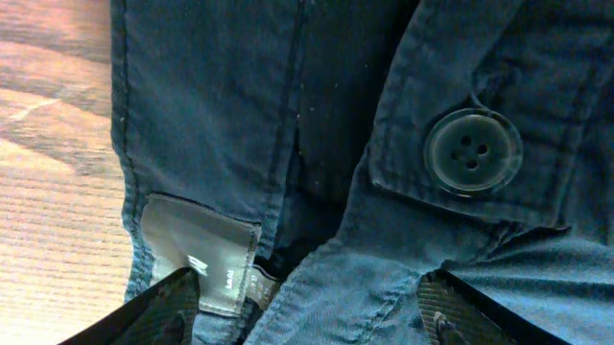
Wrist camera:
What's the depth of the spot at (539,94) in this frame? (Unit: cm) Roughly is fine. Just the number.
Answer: 7
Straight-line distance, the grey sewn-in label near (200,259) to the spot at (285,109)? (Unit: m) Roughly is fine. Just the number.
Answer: 0.05
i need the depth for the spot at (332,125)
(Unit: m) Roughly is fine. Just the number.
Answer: 0.07
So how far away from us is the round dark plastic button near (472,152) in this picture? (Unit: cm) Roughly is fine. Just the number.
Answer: 7
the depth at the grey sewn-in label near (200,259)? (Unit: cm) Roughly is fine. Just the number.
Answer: 9
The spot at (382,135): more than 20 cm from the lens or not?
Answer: No
